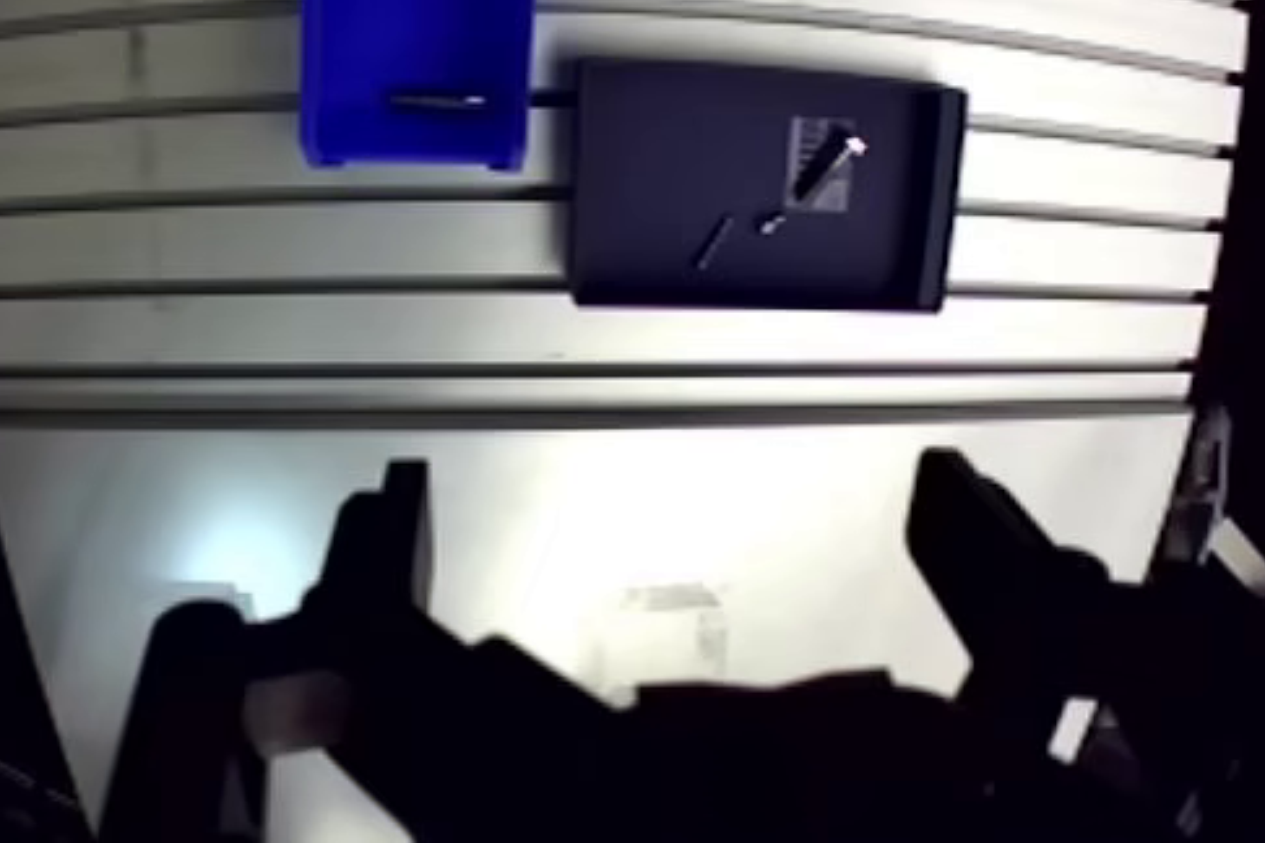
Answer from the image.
<question>If the robot picked up the slim dark bolt near [438, 102], which horizontal direction would it need to carry it to reach the dark flat tray near [652, 149]?
[A] left
[B] right</question>
<answer>[B] right</answer>
<question>From the camera's view, to reach the worktop near [183, 282], which way must the dark flat tray near [652, 149] travel horizontally?
[A] left
[B] right</question>
<answer>[A] left</answer>
<question>Please say whether the dark flat tray near [652, 149] is narrow enough for gripper fingers that open to 9 cm.
[A] No
[B] Yes</question>
<answer>[A] No</answer>
